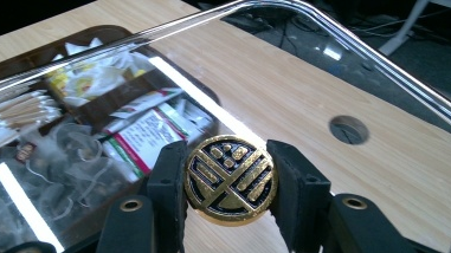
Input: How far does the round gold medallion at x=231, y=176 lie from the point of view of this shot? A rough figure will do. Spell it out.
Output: Eight centimetres
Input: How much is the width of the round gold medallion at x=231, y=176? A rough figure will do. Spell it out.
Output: Three centimetres
